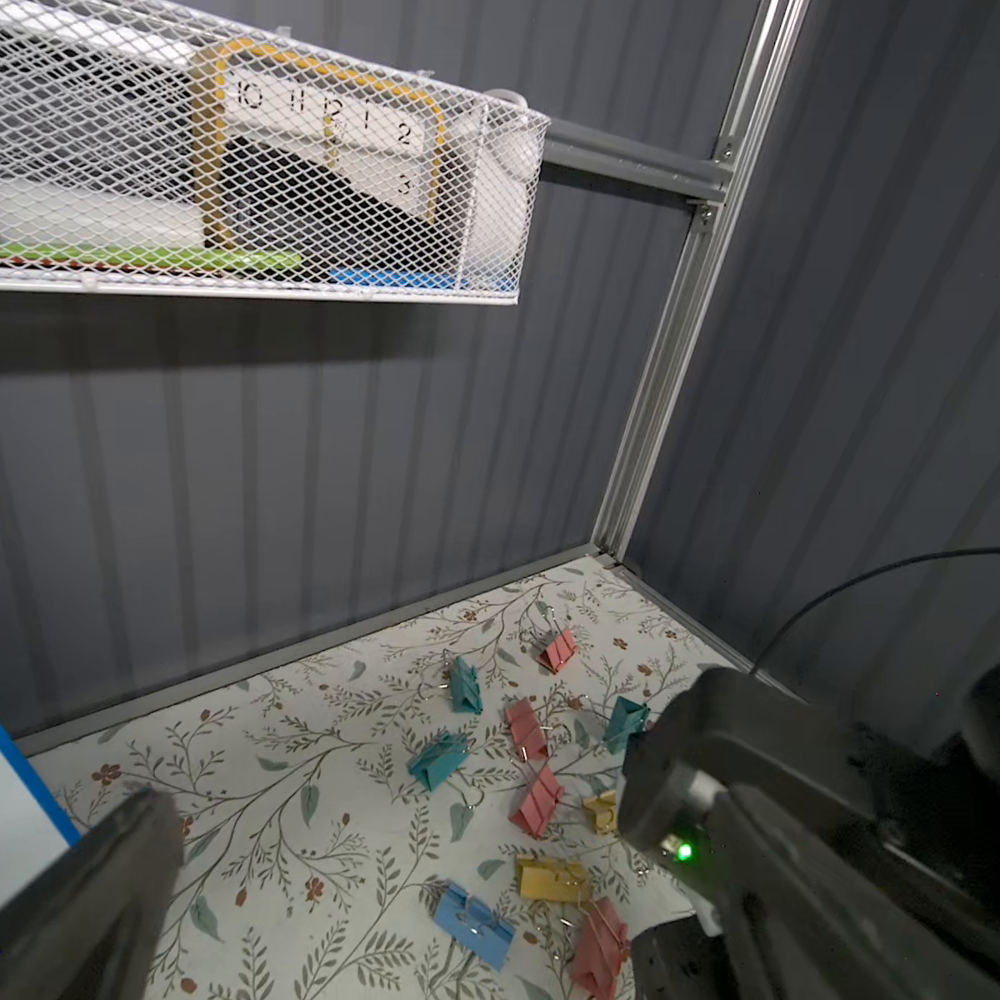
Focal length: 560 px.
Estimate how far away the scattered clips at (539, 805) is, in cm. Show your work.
Real span ~ 4.8 cm
Edges: (524, 831), (555, 778)
Span in pixels = sqrt((555 - 524)**2 + (831 - 778)**2) = 61 px
Depth = focal length * real span / span in pixels = 560 * 4.8 / 61 = 44.1 cm
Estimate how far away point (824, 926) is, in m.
0.07
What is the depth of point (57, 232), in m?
0.26
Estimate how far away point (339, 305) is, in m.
0.46
